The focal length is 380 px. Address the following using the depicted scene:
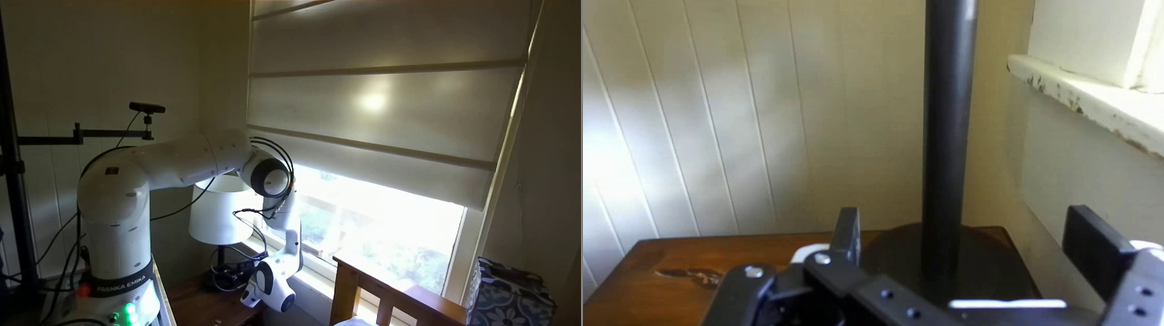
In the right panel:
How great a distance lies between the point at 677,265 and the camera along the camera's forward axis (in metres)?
0.38

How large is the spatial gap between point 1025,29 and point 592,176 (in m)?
0.79

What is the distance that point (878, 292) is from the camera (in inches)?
3.64

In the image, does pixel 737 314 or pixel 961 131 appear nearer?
pixel 737 314

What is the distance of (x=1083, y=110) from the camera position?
274mm

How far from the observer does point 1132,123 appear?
226 millimetres

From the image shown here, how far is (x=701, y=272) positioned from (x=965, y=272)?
9.71 inches

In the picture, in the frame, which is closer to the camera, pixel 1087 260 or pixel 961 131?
pixel 1087 260

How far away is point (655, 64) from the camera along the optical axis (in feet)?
2.19

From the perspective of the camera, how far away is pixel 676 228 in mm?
811

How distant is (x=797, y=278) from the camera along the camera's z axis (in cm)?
11.5

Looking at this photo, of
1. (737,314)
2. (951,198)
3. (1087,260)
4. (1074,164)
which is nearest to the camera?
(737,314)

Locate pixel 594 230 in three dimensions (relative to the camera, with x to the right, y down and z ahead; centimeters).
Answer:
(-56.2, 13.7, 80.2)

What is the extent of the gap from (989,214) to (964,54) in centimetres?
41.5

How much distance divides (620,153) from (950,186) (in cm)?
69.3

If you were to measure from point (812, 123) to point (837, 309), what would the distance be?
64.8 centimetres

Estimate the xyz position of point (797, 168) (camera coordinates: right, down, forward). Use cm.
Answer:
(-15.1, 1.3, 76.9)

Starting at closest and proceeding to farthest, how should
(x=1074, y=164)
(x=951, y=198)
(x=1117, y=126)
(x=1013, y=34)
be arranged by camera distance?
(x=1117, y=126)
(x=951, y=198)
(x=1074, y=164)
(x=1013, y=34)

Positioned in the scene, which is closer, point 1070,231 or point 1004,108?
point 1070,231

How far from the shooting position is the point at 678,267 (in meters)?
0.38

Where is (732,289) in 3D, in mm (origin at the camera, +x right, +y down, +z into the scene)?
(-37, 33, 102)

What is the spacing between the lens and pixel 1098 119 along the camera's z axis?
25.8cm

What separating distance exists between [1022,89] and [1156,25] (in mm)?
202
